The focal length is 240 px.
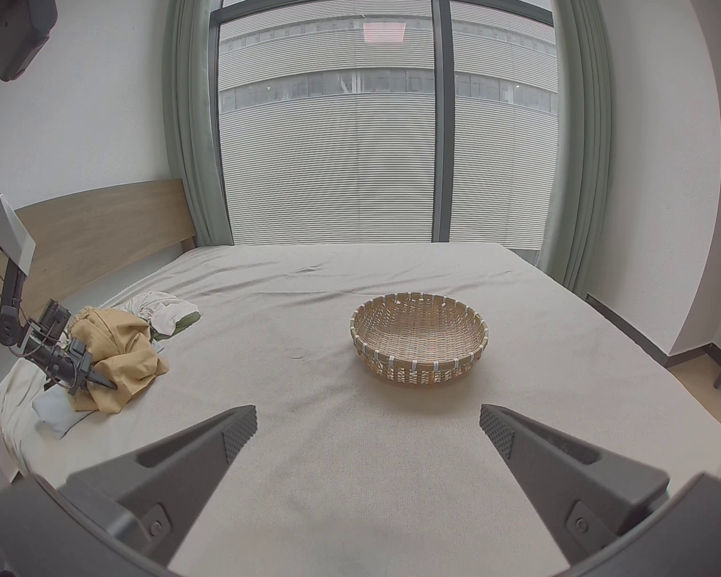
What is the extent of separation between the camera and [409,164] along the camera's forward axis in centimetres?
134.1

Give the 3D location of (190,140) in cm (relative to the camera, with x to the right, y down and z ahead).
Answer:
(-102.8, -88.3, 113.8)

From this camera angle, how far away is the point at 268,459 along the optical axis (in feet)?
0.979

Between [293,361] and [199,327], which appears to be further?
[199,327]

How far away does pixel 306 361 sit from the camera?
49.4 cm

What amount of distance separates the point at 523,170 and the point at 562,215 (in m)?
0.351

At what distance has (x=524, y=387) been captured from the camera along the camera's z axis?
37.6cm

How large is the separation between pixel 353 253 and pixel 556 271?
1277mm

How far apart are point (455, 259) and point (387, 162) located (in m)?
0.730

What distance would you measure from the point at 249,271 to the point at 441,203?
107.6cm

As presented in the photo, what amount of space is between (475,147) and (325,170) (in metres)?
0.890

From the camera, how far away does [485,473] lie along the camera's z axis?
0.250 metres

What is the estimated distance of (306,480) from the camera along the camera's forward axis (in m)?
0.270

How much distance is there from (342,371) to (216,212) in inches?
55.68

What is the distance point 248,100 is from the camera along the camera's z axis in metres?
1.210

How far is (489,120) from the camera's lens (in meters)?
1.094

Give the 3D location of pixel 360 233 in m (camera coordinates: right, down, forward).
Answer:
(-0.004, -0.346, 1.513)

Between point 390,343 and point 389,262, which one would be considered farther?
point 389,262

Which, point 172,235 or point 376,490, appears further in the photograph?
point 172,235

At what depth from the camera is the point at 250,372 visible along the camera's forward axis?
0.467m

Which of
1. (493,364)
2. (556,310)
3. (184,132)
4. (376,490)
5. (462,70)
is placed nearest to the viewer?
(376,490)

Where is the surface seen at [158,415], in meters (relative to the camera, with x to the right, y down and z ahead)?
(-0.383, 0.240, 0.345)

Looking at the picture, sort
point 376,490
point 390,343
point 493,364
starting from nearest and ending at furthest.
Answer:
point 376,490 → point 493,364 → point 390,343
